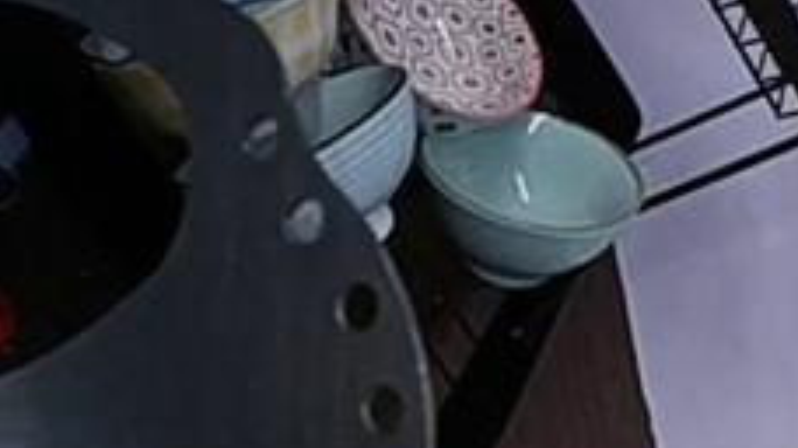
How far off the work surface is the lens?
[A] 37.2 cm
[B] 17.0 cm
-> A
